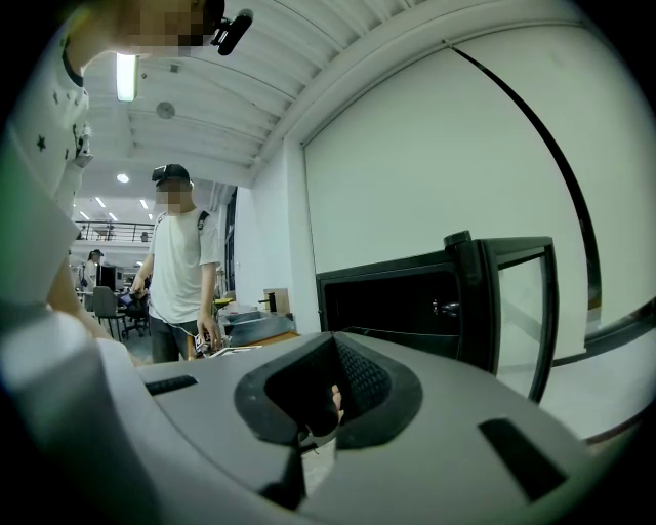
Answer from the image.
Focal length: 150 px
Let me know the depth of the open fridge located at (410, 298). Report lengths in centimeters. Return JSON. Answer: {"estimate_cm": 32.2}
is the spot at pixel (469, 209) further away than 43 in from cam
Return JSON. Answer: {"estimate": false}
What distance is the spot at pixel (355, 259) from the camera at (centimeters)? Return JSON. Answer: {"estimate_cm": 108.4}
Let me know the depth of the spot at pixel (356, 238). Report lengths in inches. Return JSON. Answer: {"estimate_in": 42.7}
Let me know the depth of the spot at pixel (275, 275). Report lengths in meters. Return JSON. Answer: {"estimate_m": 1.507}
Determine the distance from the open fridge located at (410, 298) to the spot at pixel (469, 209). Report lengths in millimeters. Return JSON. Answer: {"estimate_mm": 632}
